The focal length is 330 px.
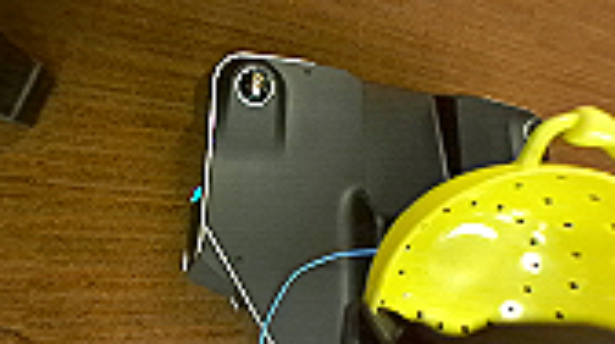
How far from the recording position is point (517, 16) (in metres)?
0.98

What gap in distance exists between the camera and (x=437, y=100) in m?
0.63

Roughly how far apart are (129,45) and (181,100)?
0.473 ft

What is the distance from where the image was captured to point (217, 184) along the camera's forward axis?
0.43 meters

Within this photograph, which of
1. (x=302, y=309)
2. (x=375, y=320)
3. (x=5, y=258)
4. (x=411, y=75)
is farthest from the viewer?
(x=411, y=75)

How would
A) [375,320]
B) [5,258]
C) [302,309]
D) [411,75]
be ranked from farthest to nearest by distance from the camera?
[411,75]
[5,258]
[302,309]
[375,320]

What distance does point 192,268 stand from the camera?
0.44m

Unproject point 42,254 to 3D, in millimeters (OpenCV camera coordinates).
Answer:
(-481, 149, 601)

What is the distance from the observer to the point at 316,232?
44.9 centimetres

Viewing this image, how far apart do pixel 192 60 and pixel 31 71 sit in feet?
0.93

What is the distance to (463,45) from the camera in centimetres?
92.8

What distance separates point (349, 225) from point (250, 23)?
1.735 feet

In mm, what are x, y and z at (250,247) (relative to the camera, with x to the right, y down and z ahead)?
(-72, 95, 421)

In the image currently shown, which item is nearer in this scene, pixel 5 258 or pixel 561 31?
pixel 5 258

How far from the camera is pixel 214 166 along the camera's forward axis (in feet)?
1.41

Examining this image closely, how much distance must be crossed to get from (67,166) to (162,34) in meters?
0.32

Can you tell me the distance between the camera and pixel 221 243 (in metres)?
0.41

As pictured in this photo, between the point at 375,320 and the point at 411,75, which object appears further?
the point at 411,75

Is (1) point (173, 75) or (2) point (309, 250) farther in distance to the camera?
(1) point (173, 75)

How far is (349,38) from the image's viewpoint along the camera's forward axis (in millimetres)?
820

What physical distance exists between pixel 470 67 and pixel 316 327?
0.84m

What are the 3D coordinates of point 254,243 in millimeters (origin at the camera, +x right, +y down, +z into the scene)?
(-67, 91, 423)

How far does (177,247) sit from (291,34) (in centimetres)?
53.2
